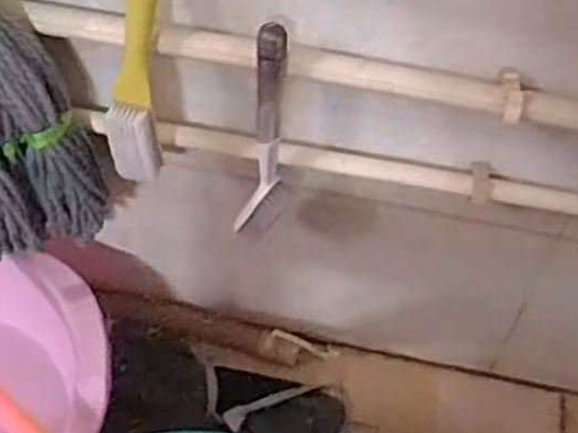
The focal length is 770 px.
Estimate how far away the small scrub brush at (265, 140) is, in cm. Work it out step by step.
Edge pixels: (280, 23), (256, 225)
True size across the view ≈ 17.4 cm
Size in the image = √((280 − 256)² + (225 − 23)²) = 203 px
Depth = focal length × true size / size in the image = 770 × 17.4 / 203 = 66.0 cm
